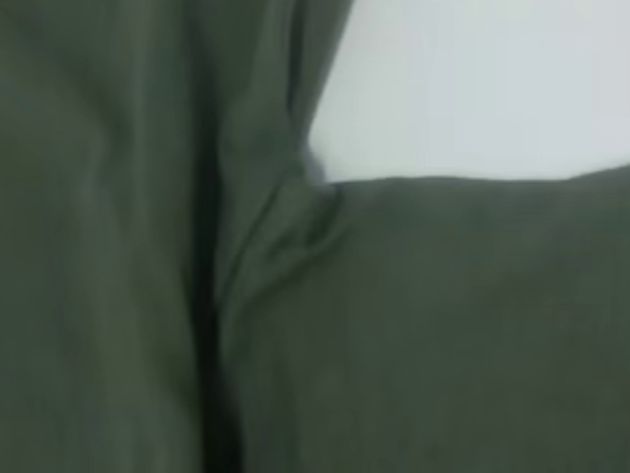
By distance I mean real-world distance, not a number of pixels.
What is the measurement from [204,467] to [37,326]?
0.160 ft

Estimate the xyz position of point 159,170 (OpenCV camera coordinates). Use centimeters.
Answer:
(-3.2, -1.4, 26.9)

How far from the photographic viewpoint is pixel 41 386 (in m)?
0.257

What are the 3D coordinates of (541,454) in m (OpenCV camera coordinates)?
(0.039, 0.038, 0.229)

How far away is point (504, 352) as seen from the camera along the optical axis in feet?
0.778

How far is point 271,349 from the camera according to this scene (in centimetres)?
24.8

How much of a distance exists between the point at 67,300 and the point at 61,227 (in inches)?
0.69

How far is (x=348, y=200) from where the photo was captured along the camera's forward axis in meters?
0.255

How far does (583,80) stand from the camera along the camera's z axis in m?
0.252

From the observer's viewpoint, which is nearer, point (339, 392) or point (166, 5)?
point (339, 392)

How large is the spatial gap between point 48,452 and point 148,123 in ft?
0.240

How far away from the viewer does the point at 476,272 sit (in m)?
0.243

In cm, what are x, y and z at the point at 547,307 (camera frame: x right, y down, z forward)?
(4.1, 1.3, 23.7)

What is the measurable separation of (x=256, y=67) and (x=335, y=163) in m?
0.029

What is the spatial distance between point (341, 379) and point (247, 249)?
0.109 ft

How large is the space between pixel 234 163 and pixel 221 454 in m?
0.060

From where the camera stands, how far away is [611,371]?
229 mm

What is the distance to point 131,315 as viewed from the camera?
0.257 m

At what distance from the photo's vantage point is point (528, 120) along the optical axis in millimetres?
252
